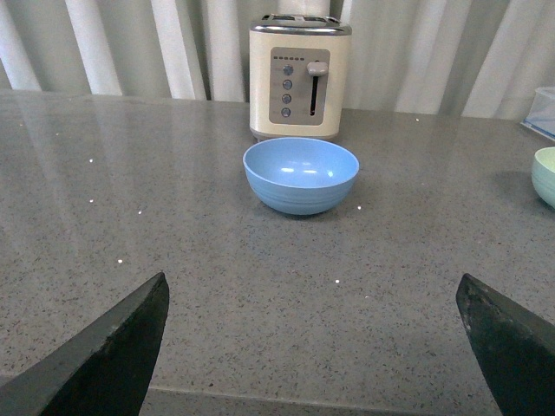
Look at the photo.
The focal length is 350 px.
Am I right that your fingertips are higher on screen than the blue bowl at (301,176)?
No.
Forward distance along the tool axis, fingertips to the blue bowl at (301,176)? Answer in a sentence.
Counting only the direction the gripper points, the blue bowl at (301,176) is ahead of the jaw tips by 14.1 inches.
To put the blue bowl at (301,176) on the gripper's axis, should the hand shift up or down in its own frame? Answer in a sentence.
For pointing at the blue bowl at (301,176), the required vertical shift in the gripper's frame is down.
